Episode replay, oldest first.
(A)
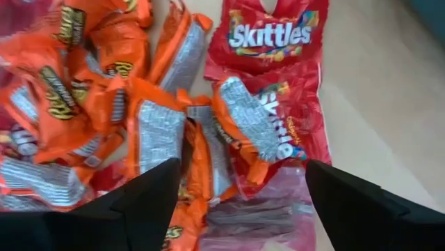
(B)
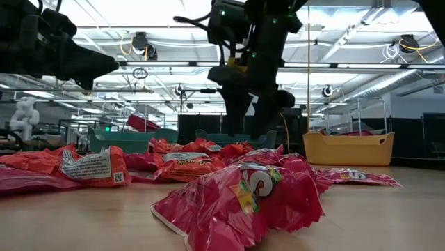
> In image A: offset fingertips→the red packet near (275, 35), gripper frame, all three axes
2.0 centimetres right, 6.0 centimetres up and 5.2 centimetres forward
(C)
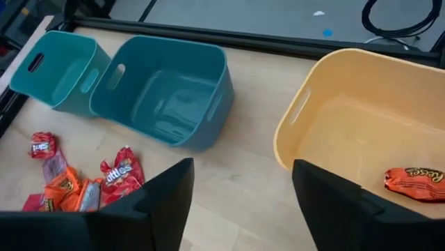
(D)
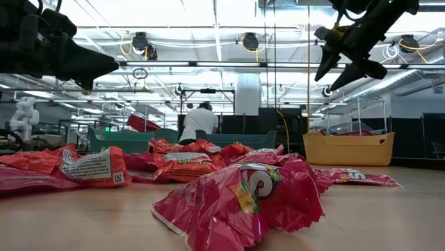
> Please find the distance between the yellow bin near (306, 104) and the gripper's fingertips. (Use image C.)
17.2 centimetres
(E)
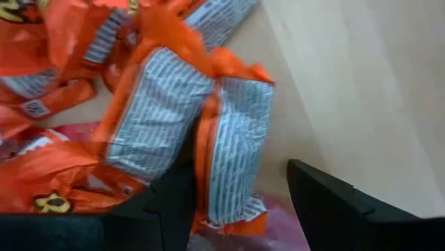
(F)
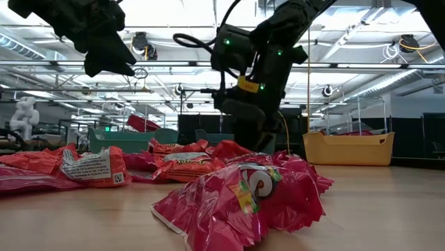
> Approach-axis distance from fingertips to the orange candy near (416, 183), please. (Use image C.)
8.0 centimetres
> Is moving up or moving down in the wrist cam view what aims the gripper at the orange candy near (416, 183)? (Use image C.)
Down
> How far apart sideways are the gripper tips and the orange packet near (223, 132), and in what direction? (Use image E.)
1.1 centimetres left
